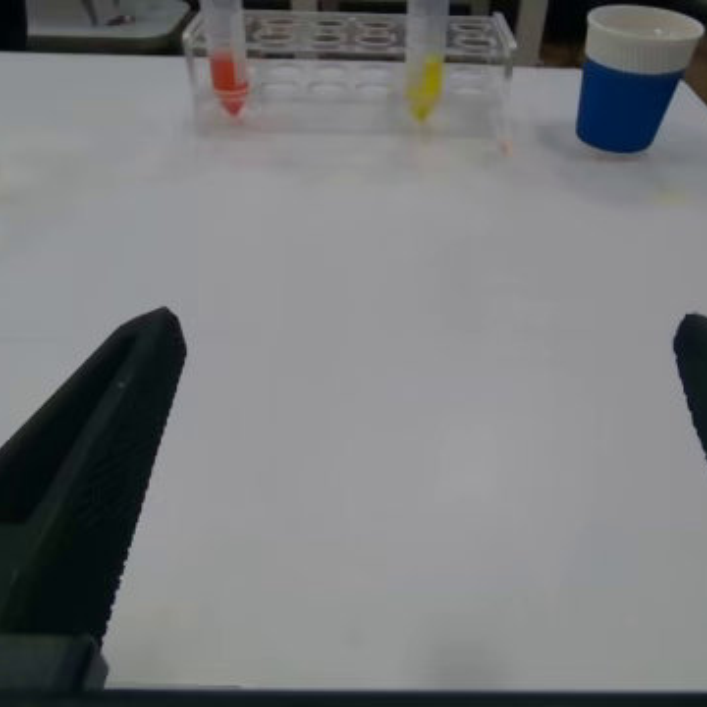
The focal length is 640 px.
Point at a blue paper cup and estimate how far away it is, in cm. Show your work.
Position in the image: (643, 38)
Opposite edges: (584, 75), (675, 84)
Span in the image = √((675 − 584)² + (84 − 75)²) = 91 px
Physical span ≈ 6.3 cm
Distance from the camera = focal length × physical span / span in the image = 640 × 6.3 / 91 = 44.3 cm
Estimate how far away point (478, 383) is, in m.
0.318
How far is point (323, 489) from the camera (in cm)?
27.1
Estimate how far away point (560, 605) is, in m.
0.238
